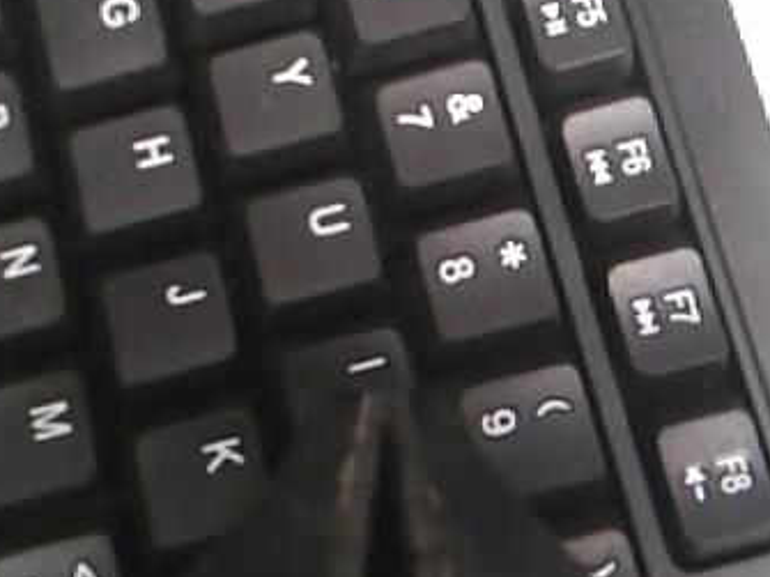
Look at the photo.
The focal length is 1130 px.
Input: What's the left-right, up-down, front-back correction to get the jaws on the keyboard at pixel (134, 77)?
1. right: 1.2 in, then up: 1.6 in, then forward: 1.4 in 2. left: 1.2 in, then down: 1.6 in, then forward: 1.4 in 3. right: 1.2 in, then down: 1.6 in, then forward: 1.4 in 4. left: 1.2 in, then up: 1.6 in, then forward: 1.4 in
Output: 4. left: 1.2 in, then up: 1.6 in, then forward: 1.4 in
